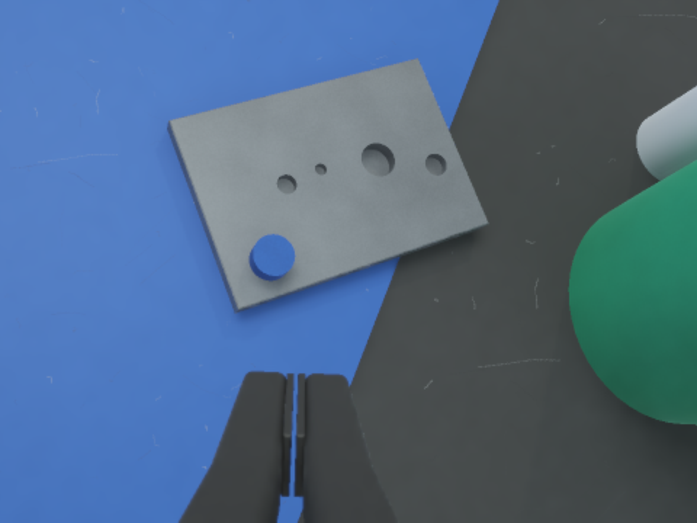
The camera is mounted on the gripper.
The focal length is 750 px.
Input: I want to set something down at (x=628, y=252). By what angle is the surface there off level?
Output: 87 deg
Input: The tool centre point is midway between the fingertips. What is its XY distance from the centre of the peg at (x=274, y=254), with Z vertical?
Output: 0.067 m
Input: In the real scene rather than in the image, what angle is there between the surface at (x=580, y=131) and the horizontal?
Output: 0 deg
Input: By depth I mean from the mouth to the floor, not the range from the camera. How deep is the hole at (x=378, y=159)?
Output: 0.007 m
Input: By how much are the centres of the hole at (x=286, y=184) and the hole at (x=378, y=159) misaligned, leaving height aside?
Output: 0.041 m
